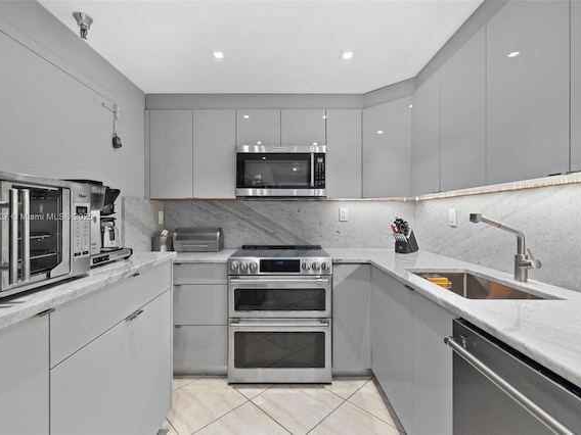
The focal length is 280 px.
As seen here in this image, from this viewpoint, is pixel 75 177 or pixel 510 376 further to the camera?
pixel 75 177

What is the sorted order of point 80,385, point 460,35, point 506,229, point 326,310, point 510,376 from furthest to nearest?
point 326,310 > point 460,35 > point 506,229 > point 80,385 > point 510,376

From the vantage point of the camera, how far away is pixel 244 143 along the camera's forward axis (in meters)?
2.41

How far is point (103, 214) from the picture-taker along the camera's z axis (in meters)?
1.40

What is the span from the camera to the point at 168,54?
1868mm

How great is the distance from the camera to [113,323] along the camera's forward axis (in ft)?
3.69

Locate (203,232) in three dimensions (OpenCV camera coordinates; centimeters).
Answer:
(-79, 13, 253)

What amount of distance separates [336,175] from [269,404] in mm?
1781

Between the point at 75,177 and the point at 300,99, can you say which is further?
the point at 300,99

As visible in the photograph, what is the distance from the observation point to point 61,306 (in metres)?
0.88

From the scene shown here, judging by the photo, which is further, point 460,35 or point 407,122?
point 407,122

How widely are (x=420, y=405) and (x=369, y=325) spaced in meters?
0.80

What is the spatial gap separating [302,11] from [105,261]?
158cm

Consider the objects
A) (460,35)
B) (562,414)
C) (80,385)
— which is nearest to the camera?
(562,414)

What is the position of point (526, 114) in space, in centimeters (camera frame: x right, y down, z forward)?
(91, -40, 110)

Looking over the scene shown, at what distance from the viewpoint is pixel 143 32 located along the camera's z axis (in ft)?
5.34

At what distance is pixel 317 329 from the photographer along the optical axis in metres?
2.06

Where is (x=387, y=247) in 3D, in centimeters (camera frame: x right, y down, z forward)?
(92, 29, 269)

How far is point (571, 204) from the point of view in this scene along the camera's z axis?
1.23 meters

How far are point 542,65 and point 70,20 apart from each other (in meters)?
2.24

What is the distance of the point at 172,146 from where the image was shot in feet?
7.98

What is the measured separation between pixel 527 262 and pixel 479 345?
2.24ft

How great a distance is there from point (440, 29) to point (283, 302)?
1.99 meters
